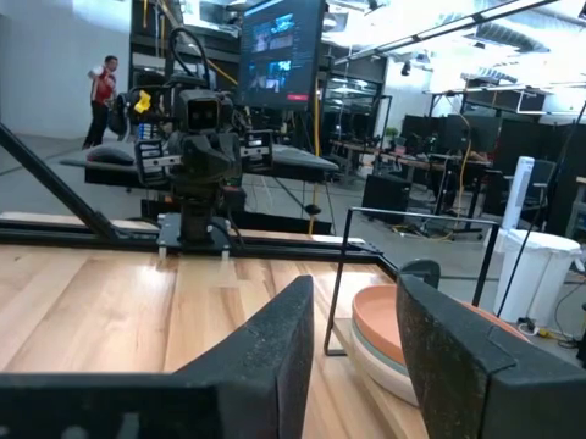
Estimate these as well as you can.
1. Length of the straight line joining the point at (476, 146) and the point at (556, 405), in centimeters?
I get 517.5 centimeters.
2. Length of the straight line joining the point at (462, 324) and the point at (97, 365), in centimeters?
I get 42.2 centimeters.
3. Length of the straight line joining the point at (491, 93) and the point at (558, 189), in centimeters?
I get 161.9 centimeters.
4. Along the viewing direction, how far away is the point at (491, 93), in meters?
Depth: 5.063 meters.
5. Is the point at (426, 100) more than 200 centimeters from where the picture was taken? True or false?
true
